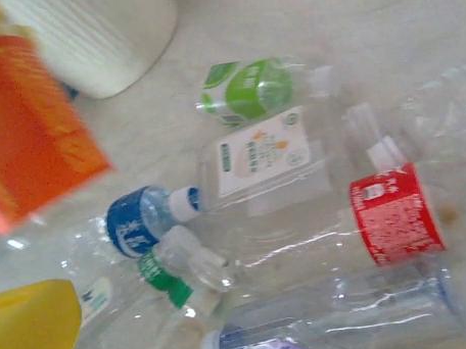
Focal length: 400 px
[request] Would a student be correct in claiming the camera is closer to the held orange bottle near x=15, y=136 than to the red-labelled bottle near x=393, y=212?
[reply] yes
[request] To grab the held orange bottle near x=15, y=136, should the gripper head right or left in the camera's view?
[reply] left
[request] If they were exactly equal in size, which would fill less of the frame: the held orange bottle near x=15, y=136 or the red-labelled bottle near x=393, y=212?
[reply] the red-labelled bottle
[request] If the image were rotated 90 degrees counterclockwise, would the held orange bottle near x=15, y=136 be below or above the red-labelled bottle near x=393, y=212?
[reply] below
[request] If the gripper moved sideways into the red-labelled bottle near x=393, y=212, which side of the gripper, right or left, would lead into the contact, as the camera sees it?
[reply] right
